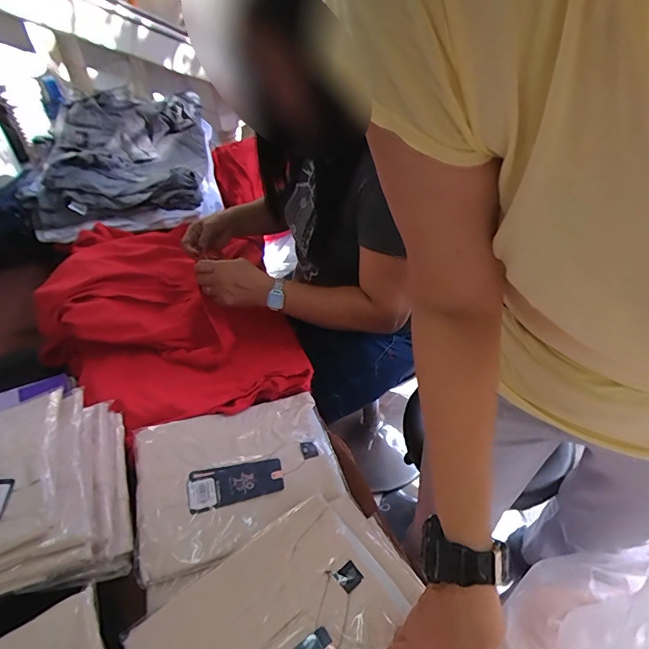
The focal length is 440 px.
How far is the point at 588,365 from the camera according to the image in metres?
0.39

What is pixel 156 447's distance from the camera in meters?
0.60

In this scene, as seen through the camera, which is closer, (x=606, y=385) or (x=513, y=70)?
(x=513, y=70)

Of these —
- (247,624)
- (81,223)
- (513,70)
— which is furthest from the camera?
(81,223)

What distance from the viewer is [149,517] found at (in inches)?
20.93

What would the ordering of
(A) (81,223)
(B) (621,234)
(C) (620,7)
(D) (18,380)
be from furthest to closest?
(A) (81,223) → (D) (18,380) → (B) (621,234) → (C) (620,7)

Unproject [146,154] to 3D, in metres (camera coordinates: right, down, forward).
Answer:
(-0.474, -0.453, 1.163)

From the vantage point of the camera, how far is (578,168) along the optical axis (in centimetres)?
20.8

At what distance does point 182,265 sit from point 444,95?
2.643 feet

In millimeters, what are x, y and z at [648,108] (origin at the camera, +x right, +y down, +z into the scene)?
(132, -88, 177)

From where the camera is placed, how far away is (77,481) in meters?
0.49

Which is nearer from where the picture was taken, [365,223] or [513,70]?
[513,70]

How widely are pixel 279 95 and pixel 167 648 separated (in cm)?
74.1

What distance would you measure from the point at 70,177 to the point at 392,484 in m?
1.13

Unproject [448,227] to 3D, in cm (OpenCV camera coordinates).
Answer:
(8.3, -6.5, 29.0)

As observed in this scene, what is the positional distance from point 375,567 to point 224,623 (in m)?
0.17

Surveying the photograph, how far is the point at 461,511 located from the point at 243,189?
1104 mm

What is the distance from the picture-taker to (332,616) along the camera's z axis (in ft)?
1.45

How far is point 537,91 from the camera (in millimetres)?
195

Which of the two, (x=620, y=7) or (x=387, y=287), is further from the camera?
(x=387, y=287)

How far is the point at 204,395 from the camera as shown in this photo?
2.204 ft

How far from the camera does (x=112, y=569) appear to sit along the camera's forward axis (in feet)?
1.72

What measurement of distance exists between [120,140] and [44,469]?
984 millimetres
